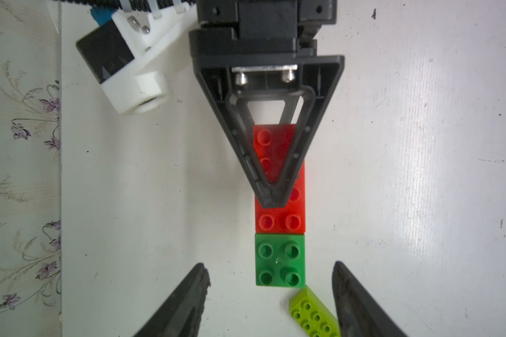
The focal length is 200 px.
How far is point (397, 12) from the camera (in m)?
0.241
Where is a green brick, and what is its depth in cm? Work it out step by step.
Pixel: (281, 264)
Edge pixels: (280, 234), (280, 286)
Size in the image = 286 - 234 = 52 px
Physical size ≈ 3.0 cm
Distance = focal length × physical size / size in the image = 200 × 3.0 / 52 = 11.5 cm
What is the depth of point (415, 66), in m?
0.240
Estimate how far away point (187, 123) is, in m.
0.274
